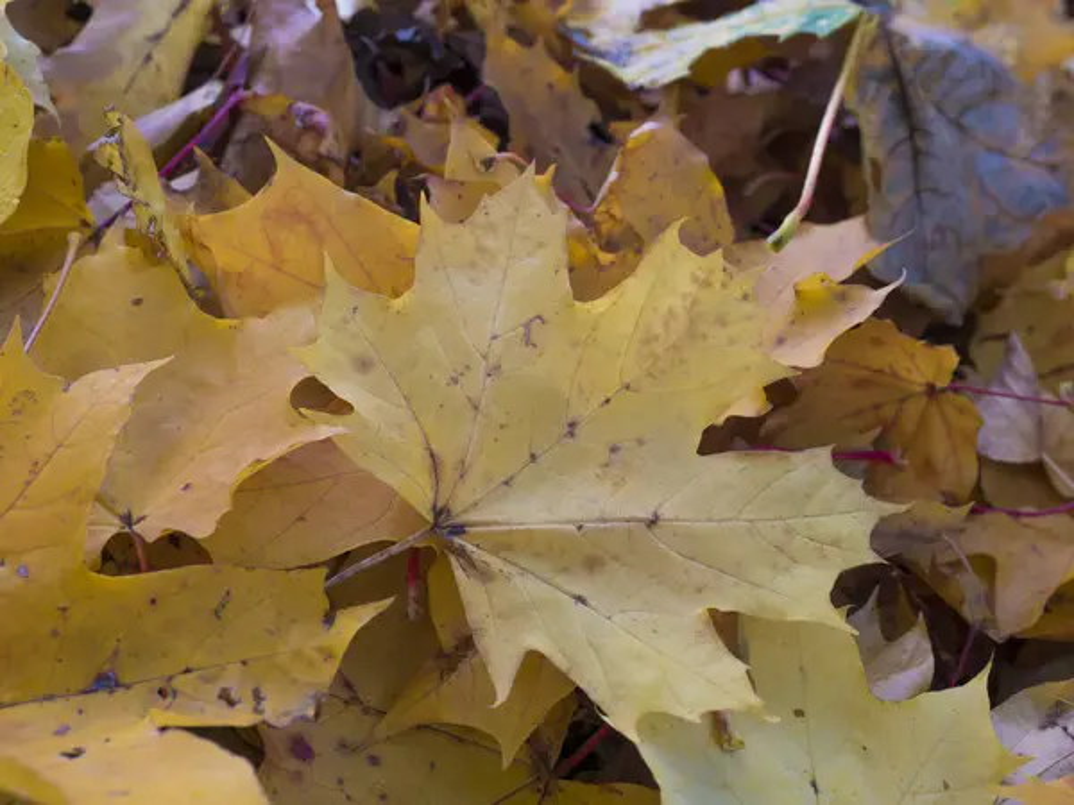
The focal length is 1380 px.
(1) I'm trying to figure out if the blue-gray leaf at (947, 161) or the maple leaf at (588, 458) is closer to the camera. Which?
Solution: The maple leaf
